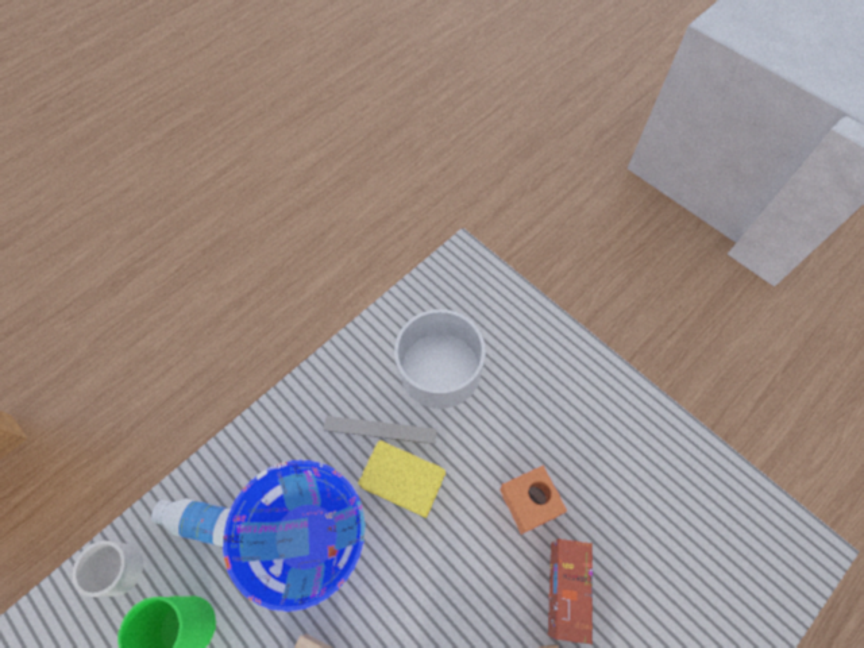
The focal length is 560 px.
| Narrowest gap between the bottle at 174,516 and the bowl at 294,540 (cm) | 2 |
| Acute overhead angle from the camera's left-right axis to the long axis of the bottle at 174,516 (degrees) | 12 |
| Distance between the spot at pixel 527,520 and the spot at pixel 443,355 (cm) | 28 |
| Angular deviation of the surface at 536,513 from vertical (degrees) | 90 |
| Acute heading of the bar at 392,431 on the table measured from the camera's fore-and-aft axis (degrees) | 80 |
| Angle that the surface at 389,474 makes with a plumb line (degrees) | 90 |
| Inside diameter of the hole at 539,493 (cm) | 3 |
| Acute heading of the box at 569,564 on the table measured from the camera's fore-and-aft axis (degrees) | 10 |
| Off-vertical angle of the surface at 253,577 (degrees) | 29 |
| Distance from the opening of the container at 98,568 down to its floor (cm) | 4 |
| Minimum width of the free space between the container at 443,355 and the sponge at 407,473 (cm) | 8 |
